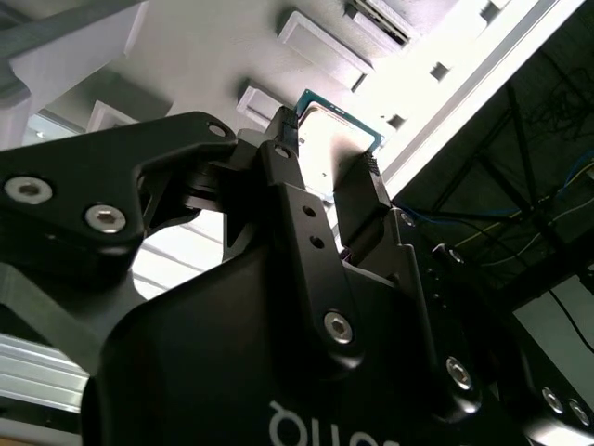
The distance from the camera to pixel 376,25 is 18.7 centimeters.
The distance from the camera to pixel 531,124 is 115.0 centimeters.
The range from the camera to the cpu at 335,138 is 15.3 centimeters.
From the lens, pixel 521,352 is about 9.6 centimeters away.
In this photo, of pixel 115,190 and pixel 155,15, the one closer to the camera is pixel 115,190.
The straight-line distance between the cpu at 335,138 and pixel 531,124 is 126.5 centimeters.
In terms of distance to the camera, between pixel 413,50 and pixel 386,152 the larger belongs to pixel 386,152.
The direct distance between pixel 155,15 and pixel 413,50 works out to 15.2 centimeters.
